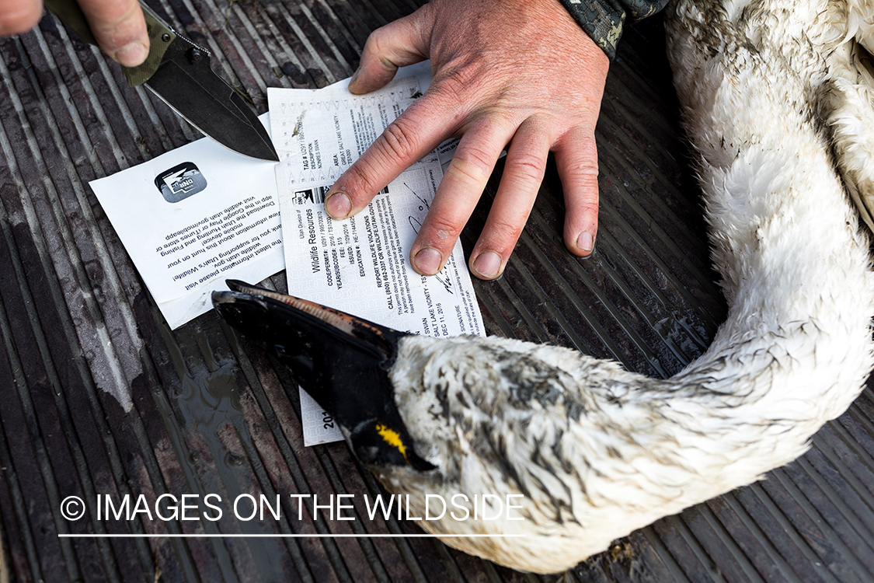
Quick one: depth of the white paper near column 367, row 235, in centimetres? Round it. Format: JSON
Answer:
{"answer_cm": 32}
How far away from the viewer does point column 7, row 481 sit, in centimetres? Round it. Format: JSON
Answer:
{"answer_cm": 27}
Tell me: point column 773, row 270 or point column 694, row 49, which is nearer the camera? Format: JSON
Answer:
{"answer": "point column 773, row 270"}
Depth to point column 472, row 176, please. Report lengths in centimetres. Round it. Format: JSON
Answer:
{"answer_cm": 30}
